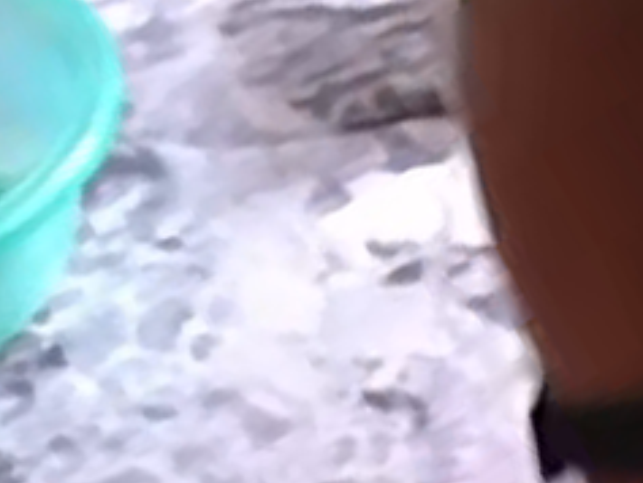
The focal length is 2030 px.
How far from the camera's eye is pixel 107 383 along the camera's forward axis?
66.7 cm

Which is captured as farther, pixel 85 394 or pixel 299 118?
pixel 299 118

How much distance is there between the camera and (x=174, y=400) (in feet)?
2.161

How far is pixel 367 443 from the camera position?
63.7cm

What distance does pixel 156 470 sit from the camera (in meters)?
0.635

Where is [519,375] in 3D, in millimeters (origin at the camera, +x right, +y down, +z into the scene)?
(64, 43, 654)

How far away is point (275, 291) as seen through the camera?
695mm

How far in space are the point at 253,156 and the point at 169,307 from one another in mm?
91

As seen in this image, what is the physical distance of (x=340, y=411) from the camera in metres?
0.648

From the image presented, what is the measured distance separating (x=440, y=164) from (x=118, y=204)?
119mm

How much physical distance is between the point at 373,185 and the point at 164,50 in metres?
0.127

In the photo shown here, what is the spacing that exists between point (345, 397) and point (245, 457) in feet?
0.133

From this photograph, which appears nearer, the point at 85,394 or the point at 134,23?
the point at 85,394

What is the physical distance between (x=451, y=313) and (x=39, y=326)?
139 millimetres

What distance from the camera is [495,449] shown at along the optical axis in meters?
0.628

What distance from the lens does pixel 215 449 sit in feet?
2.099

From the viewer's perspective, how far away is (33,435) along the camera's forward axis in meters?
0.651

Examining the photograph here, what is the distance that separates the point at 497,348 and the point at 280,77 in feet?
0.607

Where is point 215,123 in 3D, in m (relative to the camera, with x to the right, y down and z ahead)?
(-0.041, -0.045, 0.783)

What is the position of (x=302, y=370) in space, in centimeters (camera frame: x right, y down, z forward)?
(-0.6, 4.2, 66.5)
